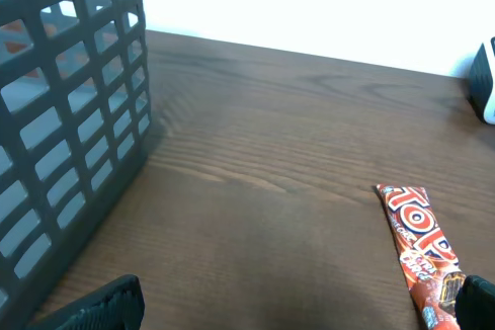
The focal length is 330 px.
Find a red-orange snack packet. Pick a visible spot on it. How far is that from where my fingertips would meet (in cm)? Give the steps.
Where the fingertips would meet: at (292, 294), depth: about 9.5 cm
Red-orange snack packet: at (434, 277), depth: about 24.5 cm
Forward = object depth - fingertip depth = 24.5 - 9.5 = 15.0 cm
Right of the fingertips: about 10.5 cm
Down from the fingertips: about 4.1 cm
Distance = sqrt(forward^2 + right^2 + down^2) = sqrt(15.0^2 + 10.5^2 + 4.1^2) = 18.8 cm
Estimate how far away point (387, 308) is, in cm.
24.5
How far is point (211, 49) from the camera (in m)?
0.552
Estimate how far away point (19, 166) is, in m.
0.160
